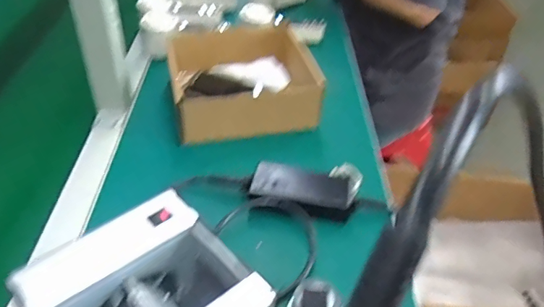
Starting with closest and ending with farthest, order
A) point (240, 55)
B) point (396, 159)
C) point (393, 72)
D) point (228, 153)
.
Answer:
point (228, 153), point (240, 55), point (393, 72), point (396, 159)

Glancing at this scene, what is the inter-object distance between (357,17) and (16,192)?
2.616 feet

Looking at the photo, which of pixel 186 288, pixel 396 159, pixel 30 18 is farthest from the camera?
pixel 396 159

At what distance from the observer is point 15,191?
0.922 meters

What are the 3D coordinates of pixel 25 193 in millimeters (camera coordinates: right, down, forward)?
(-481, 78, 929)

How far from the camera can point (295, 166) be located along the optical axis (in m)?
0.645

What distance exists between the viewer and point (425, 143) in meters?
1.246

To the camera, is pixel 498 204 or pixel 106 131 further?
pixel 498 204

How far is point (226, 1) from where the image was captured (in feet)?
3.169

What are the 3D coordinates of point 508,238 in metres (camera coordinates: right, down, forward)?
(0.525, 0.188, 1.054)

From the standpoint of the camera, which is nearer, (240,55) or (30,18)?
(240,55)

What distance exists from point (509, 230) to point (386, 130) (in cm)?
35.1

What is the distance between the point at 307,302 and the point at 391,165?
0.819m

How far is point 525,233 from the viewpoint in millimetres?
1048

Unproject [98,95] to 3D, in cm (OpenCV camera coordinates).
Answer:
(-24.4, -8.1, 66.8)

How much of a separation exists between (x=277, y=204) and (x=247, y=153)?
11.7cm

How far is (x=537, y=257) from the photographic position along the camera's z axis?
1.032 meters

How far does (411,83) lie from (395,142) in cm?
17.4

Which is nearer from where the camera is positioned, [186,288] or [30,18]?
[186,288]

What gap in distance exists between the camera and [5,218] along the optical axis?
2.957 ft

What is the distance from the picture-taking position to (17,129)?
3.048ft

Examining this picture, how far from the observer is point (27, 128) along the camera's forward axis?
0.941 meters

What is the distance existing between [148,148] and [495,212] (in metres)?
0.886
